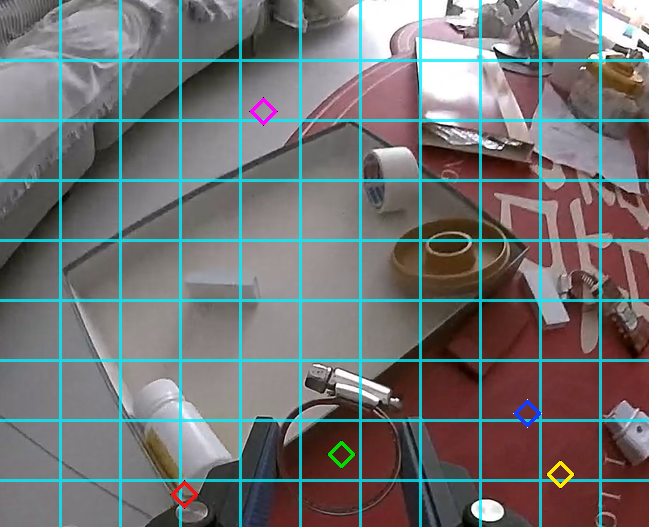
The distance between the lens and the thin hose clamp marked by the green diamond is 23.4 cm.
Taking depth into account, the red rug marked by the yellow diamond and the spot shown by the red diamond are 22.7 cm apart.
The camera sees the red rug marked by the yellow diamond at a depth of 21.9 cm.
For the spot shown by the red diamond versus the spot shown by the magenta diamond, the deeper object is the spot shown by the magenta diamond.
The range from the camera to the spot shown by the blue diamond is 24.8 cm.
